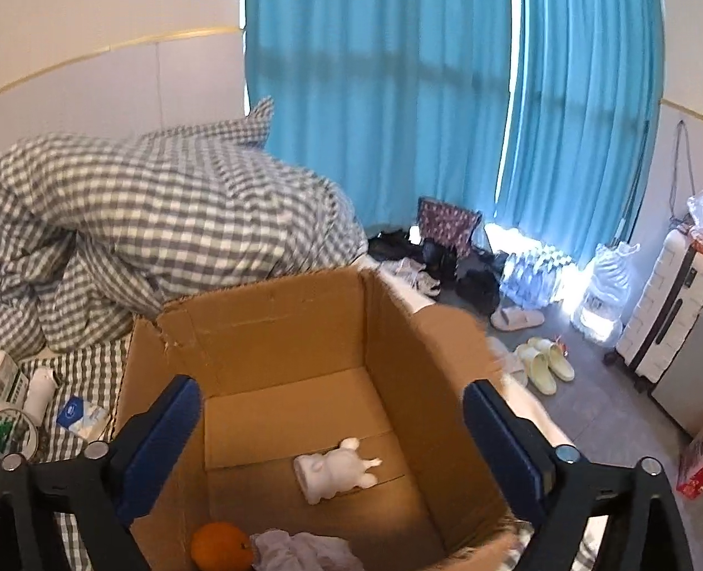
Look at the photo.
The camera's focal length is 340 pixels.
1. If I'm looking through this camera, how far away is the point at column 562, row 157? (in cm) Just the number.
163.7
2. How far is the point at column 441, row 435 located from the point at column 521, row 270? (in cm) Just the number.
149.3
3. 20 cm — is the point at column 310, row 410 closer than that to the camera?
Nope
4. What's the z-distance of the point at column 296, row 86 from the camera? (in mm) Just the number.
1256
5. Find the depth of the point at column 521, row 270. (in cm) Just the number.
151.9
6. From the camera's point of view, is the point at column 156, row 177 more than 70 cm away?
Nope
